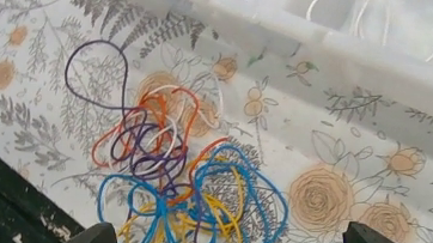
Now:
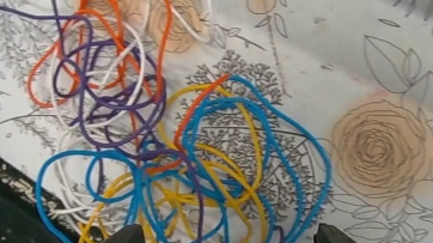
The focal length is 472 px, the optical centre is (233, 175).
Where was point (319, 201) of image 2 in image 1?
[279, 234]
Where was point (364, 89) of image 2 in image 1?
[310, 161]
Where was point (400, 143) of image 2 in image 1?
[331, 195]
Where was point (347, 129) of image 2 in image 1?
[299, 186]
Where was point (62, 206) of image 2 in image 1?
hidden
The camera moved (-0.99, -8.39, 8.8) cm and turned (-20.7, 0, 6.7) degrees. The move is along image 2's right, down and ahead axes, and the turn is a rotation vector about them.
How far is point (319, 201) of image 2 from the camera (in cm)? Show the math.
Match in image 1: (279, 234)
Lens distortion: small
Corrected for the turn = (279, 234) rotated by (20.7, 0, -6.7) degrees = (277, 55)
Disparity in y = 55 − 201 = -146 px
Pixels from centre = 55 − 175 = -120 px
Depth = (focal length × move down − pixels from centre × move ahead) ÷ disparity = (472 × (-8.39) − (-120) × 8.8) ÷ (-146) = (-3960.08 − (-1056)) ÷ (-146) = -2904.08 ÷ (-146) = 19.9 cm
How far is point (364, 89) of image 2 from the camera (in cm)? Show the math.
Match in image 1: (310, 161)
Lens distortion: small
Corrected for the turn = (310, 161) rotated by (20.7, 0, -6.7) degrees = (304, -29)
Disparity in y = -29 − 89 = -118 px
Pixels from centre = -29 − 175 = -204 px
Depth = (focal length × move down − pixels from centre × move ahead) ÷ disparity = (472 × (-8.39) − (-204) × 8.8) ÷ (-118) = (-3960.08 − (-1795.2)) ÷ (-118) = -2164.88 ÷ (-118) = 18.3 cm
